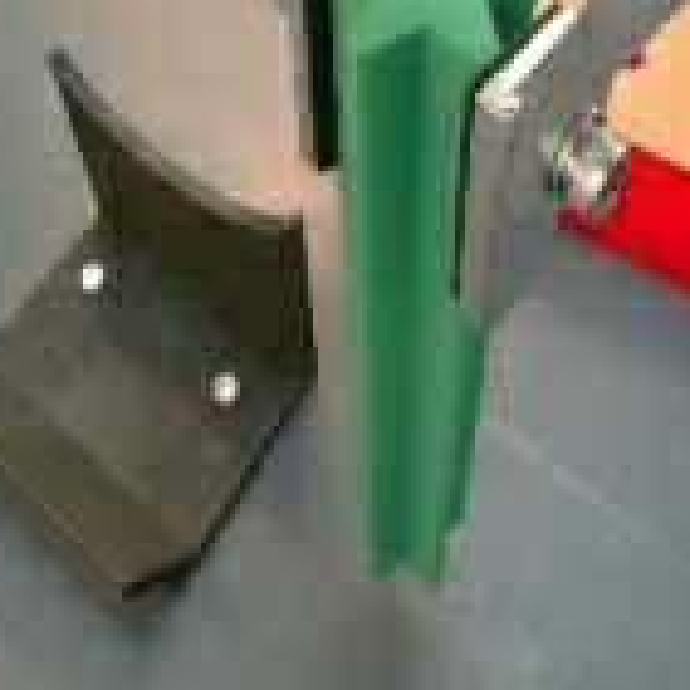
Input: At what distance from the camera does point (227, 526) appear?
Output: 29.4 cm
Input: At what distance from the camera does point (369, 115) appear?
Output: 12.5 cm
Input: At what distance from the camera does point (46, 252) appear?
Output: 35.4 cm
